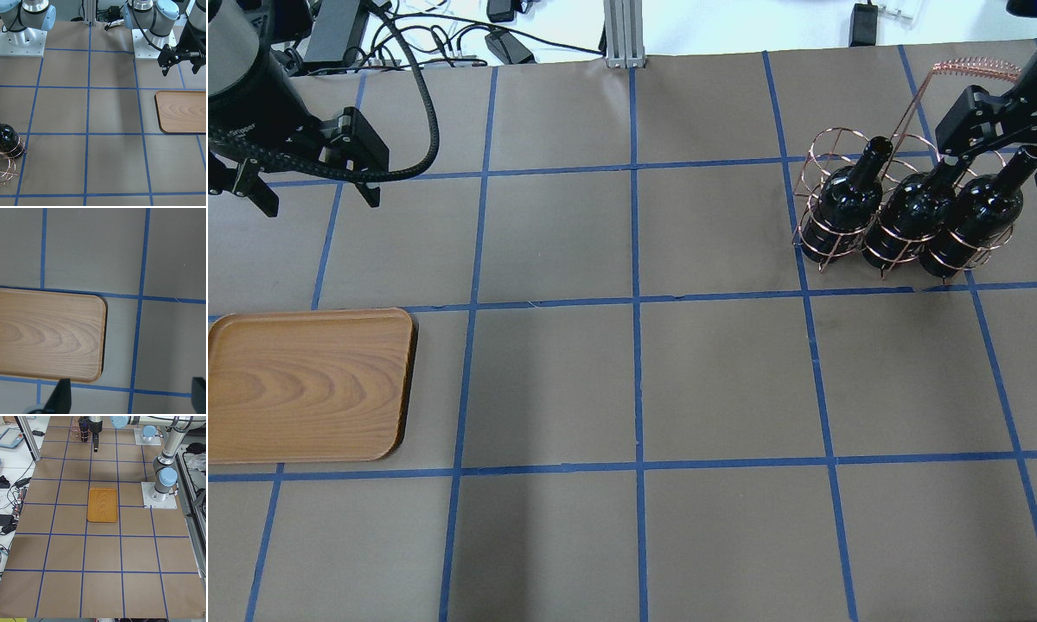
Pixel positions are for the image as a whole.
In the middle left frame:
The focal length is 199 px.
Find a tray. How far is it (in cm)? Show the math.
Location: (42, 334)
Opposite edges: (38, 378), (45, 291)
Span in the image = √((45 - 38)² + (378 - 291)²) = 87 px
Real span ≈ 22.5 cm
Depth = focal length × real span / span in the image = 199 × 22.5 / 87 = 51.5 cm
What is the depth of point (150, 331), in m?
0.494
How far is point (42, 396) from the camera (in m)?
0.523
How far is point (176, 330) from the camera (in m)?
0.490
